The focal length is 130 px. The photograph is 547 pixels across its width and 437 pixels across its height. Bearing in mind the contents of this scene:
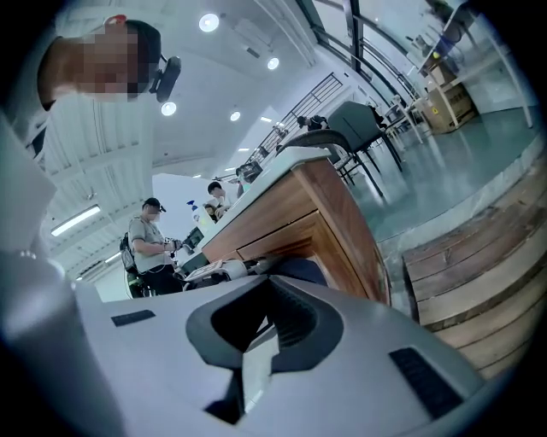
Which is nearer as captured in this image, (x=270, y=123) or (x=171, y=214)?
(x=171, y=214)

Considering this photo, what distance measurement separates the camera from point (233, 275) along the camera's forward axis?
0.552 ft

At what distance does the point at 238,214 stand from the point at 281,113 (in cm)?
687.0

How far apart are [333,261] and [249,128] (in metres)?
7.45

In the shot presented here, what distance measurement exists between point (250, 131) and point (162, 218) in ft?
19.17

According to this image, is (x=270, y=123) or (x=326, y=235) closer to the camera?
(x=326, y=235)

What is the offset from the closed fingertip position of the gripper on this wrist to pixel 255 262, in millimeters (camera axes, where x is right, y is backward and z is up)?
(-22, -120, -35)

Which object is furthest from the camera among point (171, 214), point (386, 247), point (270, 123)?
point (270, 123)

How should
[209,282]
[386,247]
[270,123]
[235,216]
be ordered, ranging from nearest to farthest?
[209,282] → [235,216] → [386,247] → [270,123]

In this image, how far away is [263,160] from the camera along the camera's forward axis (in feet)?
21.95

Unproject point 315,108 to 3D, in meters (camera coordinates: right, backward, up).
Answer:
(1.900, -4.407, 4.488)

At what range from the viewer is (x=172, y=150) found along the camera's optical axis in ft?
13.97

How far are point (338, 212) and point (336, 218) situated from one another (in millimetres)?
31

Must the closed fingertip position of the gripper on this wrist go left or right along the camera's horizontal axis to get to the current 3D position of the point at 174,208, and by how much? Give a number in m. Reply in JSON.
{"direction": "left", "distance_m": 2.662}

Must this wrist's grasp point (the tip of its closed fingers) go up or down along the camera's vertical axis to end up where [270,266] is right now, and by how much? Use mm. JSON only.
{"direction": "down", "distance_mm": 44}

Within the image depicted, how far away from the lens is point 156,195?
2841mm

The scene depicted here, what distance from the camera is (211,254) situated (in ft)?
1.66

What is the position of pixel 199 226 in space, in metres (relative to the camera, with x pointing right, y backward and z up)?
(-0.346, -0.579, -0.059)

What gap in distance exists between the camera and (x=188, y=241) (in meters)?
2.79

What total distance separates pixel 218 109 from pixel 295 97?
10.998 ft

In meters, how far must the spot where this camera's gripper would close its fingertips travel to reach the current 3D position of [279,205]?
0.14

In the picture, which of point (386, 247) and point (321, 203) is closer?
point (321, 203)

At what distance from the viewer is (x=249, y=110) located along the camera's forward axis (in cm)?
507.8

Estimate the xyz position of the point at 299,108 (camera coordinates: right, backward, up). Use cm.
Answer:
(128.2, -476.8, 474.7)

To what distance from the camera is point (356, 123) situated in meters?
0.90

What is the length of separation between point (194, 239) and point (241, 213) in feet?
10.12

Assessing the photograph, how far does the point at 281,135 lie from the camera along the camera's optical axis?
18.649 ft
